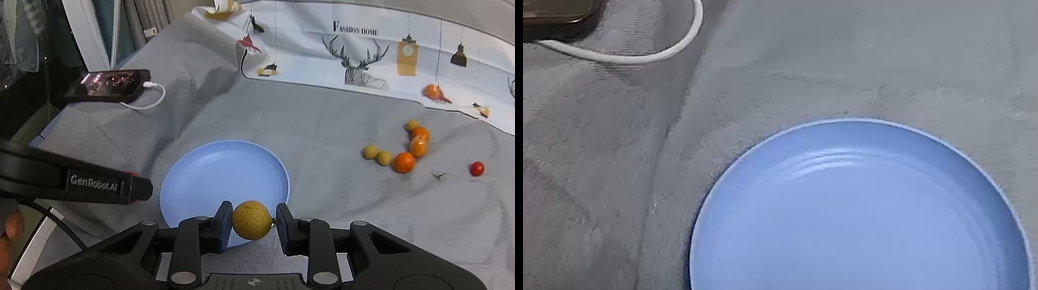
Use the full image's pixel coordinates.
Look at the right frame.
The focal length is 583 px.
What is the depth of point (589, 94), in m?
0.230
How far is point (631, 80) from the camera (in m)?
0.252
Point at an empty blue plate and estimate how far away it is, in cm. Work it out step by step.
Position in the image: (862, 227)
Endpoints: (691, 236), (1027, 245)
Span in pixels = √((1027 - 691)² + (245 - 236)²) = 336 px
True span ≈ 19.8 cm
Distance = focal length · true span / span in pixels = 583 · 19.8 / 336 = 34.4 cm
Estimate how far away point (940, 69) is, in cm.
43.7
